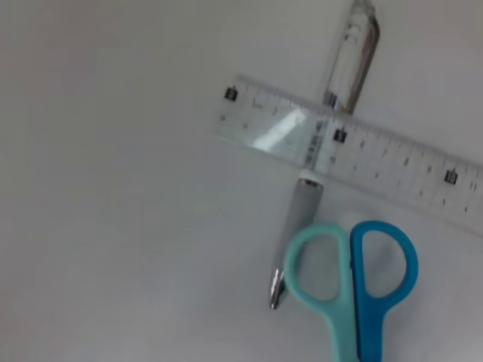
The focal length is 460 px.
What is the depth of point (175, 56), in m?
0.213
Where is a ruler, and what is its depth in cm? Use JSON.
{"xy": [393, 167], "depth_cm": 20.2}
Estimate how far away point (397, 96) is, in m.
0.207
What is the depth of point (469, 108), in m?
0.204
